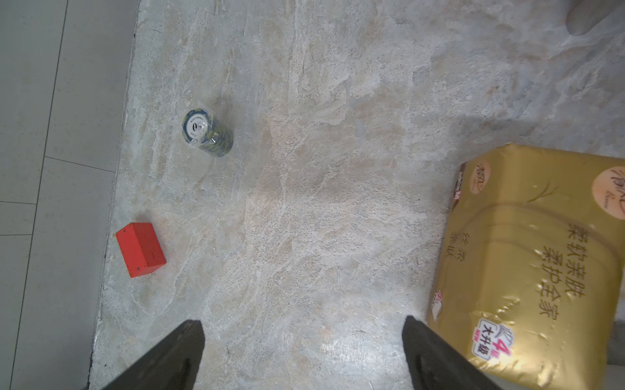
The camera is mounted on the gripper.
Q: Pulled directly away from the camera, would the red block near column 140, row 249 lead the way ahead of the mid-table gold pack? Format: JSON
A: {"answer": "yes"}
Q: Should someone push the mid-table gold pack rightward, as the camera sees it, to bring it within the gripper's reach? Format: JSON
A: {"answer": "no"}
Q: For the slowest grab of the mid-table gold pack, should the gripper parked at the right or left edge of the picture be used? Format: JSON
A: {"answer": "left"}
Q: When packing items in order from the camera's right side to its left side, would the gripper be packed before the red block near column 140, row 249? Format: JSON
A: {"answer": "yes"}
Q: If a depth image from this camera shows near things brighter, would the red block near column 140, row 249 appear brighter than the mid-table gold pack? Format: JSON
A: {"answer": "no"}
